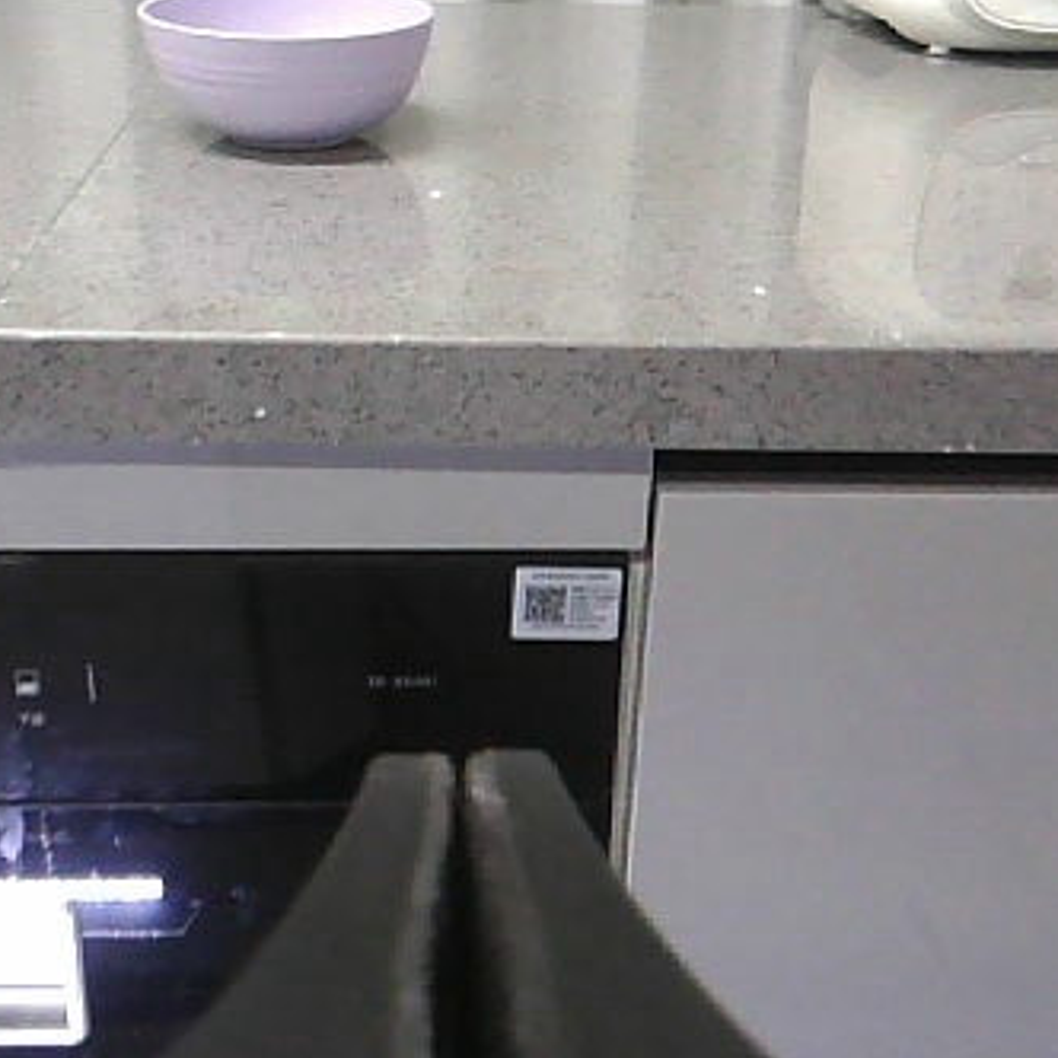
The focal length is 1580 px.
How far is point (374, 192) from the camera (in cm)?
66.3
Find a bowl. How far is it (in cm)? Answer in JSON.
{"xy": [291, 65], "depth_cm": 66.7}
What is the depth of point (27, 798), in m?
0.606
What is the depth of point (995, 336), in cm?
52.5
